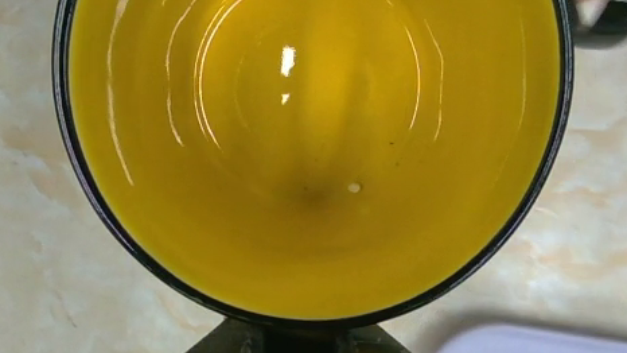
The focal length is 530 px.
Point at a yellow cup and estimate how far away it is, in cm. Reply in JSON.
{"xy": [312, 94], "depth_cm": 13.0}
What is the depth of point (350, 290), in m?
0.101
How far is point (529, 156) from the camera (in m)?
0.096
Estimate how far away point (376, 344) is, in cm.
9.6
